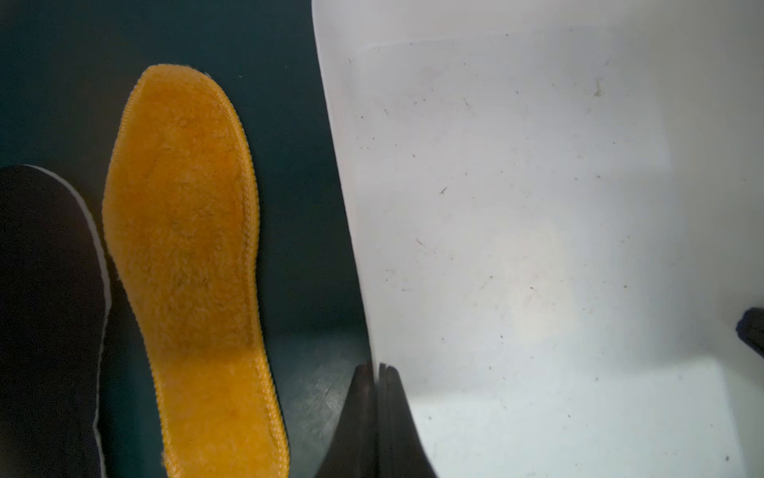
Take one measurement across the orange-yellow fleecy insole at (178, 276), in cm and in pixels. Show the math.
Actual size ≈ 6.8 cm
Edge pixels: (123, 283), (253, 267)
Size in pixels = sqrt((253 - 123)^2 + (283 - 267)^2) = 131 px
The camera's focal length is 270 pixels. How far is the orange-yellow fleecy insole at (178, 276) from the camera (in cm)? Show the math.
Distance = focal length * actual size / size in pixels = 270 * 6.8 / 131 = 14.0 cm
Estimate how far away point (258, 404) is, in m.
0.146
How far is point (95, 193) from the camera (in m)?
0.147
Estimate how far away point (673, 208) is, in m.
0.149
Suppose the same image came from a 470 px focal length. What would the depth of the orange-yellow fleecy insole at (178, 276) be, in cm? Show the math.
Distance = focal length * actual size / size in pixels = 470 * 6.8 / 131 = 24.4 cm
